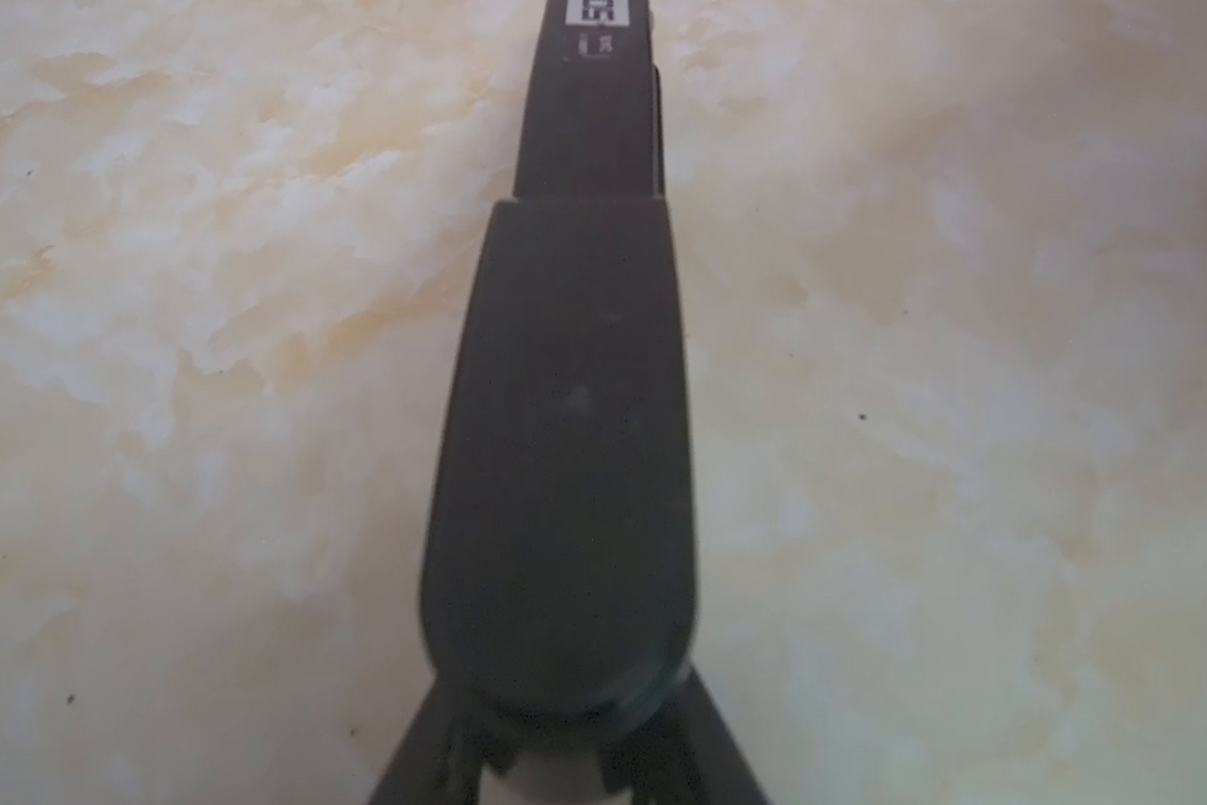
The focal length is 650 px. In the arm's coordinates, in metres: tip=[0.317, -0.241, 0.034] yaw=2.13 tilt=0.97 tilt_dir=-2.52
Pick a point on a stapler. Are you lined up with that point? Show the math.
Stapler: pixel (596, 677)
Where the gripper would land if lowered vertically: (558, 681)
Error right in the image ≈ 0.007 m
Error up in the image ≈ -0.001 m
Image right, in the arm's axes = (cos(yaw), sin(yaw)) = (cos(2.13), sin(2.13)) = (-0.531, 0.848)
Image up, in the arm's axes = (-sin(yaw), cos(yaw)) = (-0.848, -0.531)
Move = error right · image right + error up · image up = 0.007 · (-0.531, 0.848) + (-0.001) · (-0.848, -0.531) = (-0.003, 0.006) m
New position = tip + move = (0.317, -0.241) + (-0.003, 0.006) = (0.314, -0.235) m
Distance to move = √((-0.003)² + 0.006²) = 0.007 m
Lined up (within 0.02 m)? 0.007 < 0.02, so yes
